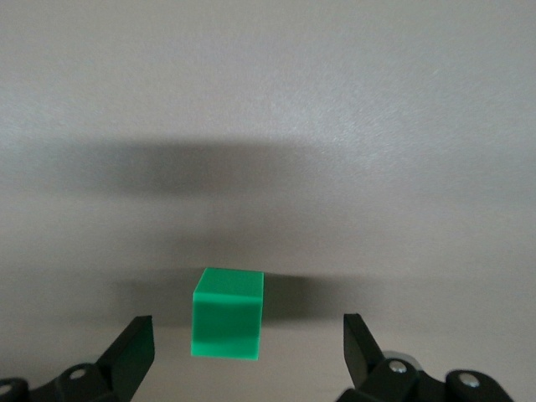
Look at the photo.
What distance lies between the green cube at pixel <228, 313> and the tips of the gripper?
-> 0.012 m.
